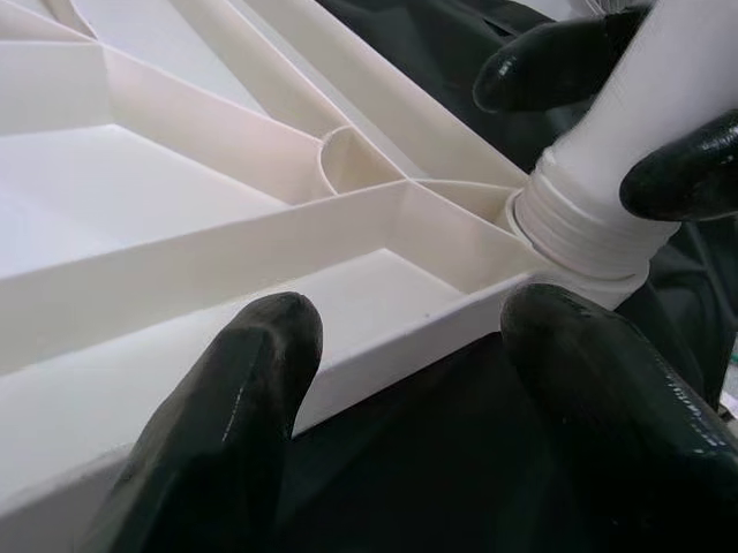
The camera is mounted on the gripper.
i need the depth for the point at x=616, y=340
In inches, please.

3 inches

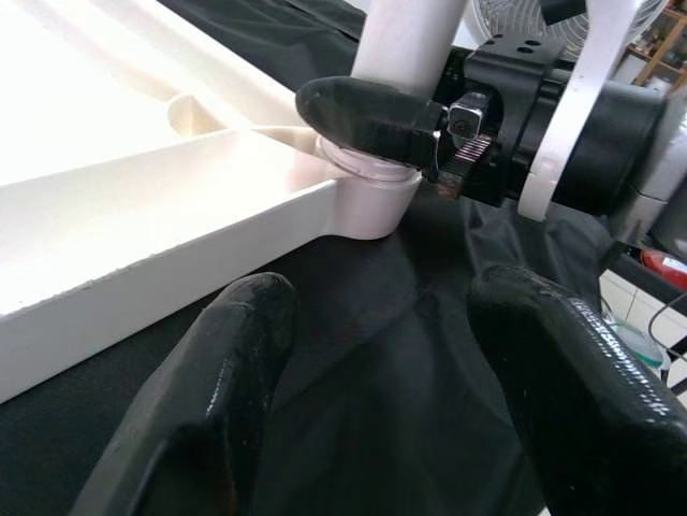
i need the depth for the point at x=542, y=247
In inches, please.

10 inches

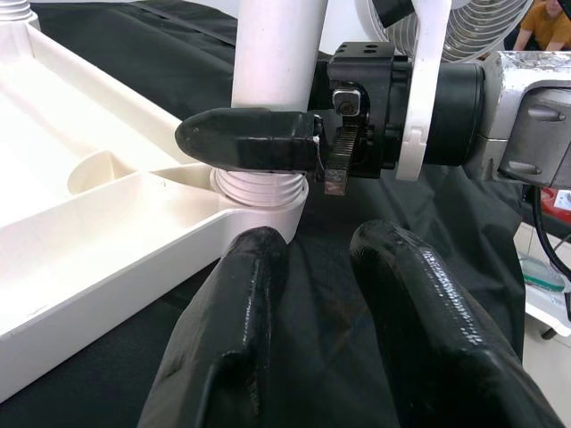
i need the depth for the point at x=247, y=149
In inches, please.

6 inches

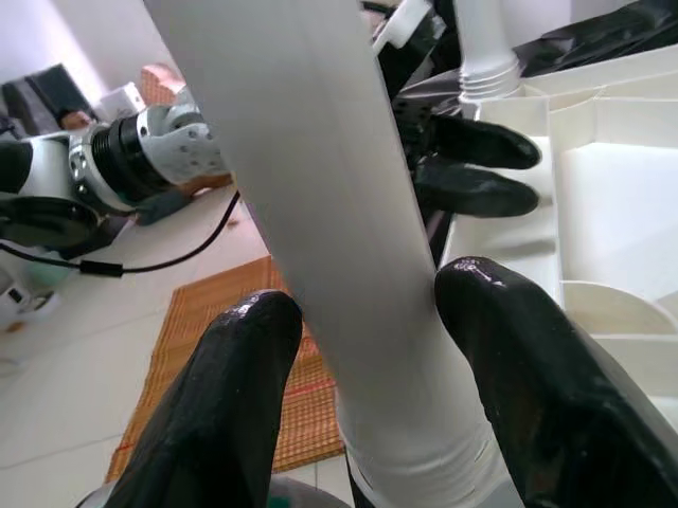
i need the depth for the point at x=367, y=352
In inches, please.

4 inches

